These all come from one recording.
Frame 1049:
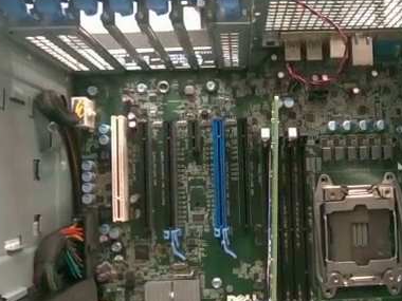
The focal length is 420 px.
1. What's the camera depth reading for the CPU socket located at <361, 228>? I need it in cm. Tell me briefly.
Somewhere near 33.3 centimetres.
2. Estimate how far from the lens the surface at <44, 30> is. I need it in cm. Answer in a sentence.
The depth is 26.3 centimetres.
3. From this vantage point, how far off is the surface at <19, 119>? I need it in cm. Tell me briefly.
Somewhere near 28.5 centimetres.
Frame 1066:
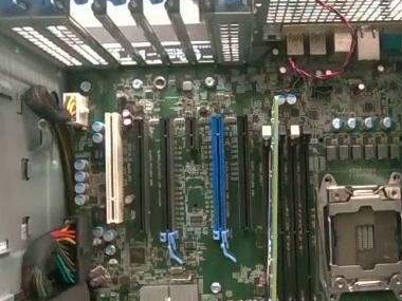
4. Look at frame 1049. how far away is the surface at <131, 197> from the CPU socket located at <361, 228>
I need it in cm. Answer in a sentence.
They're about 19.1 centimetres apart.
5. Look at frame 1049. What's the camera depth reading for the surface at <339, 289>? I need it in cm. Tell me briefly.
About 33.3 centimetres from the camera.
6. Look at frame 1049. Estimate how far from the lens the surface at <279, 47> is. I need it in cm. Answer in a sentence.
I'd estimate 34.5 centimetres.
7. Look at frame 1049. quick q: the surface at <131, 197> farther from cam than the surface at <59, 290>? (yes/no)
Yes
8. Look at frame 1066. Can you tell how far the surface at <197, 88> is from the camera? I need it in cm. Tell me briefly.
34.5 centimetres from the camera.
